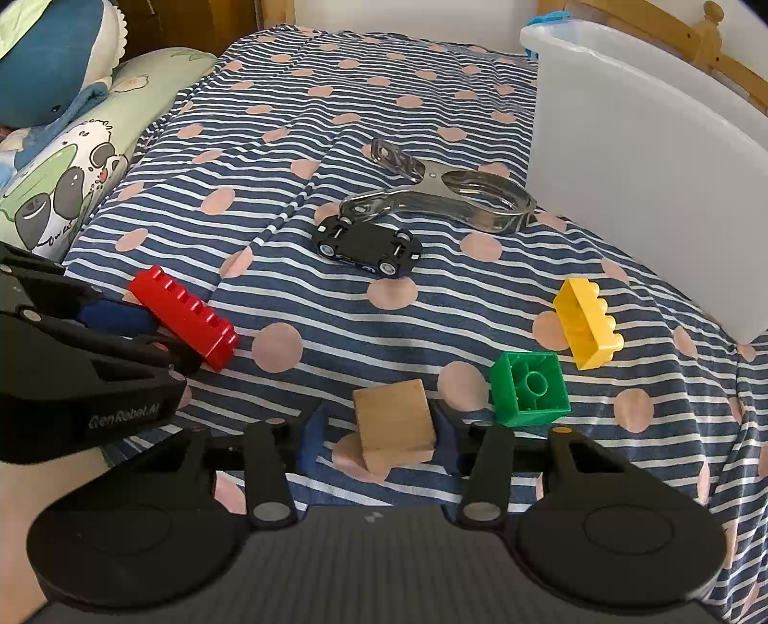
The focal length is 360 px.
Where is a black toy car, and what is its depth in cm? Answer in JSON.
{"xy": [367, 245], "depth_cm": 19.9}
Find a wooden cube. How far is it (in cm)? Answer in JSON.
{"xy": [393, 423], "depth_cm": 13.0}
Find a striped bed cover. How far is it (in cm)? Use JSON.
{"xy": [336, 125], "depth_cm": 29.2}
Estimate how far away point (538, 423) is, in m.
0.146
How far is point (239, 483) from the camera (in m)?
0.132
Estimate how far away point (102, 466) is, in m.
0.119
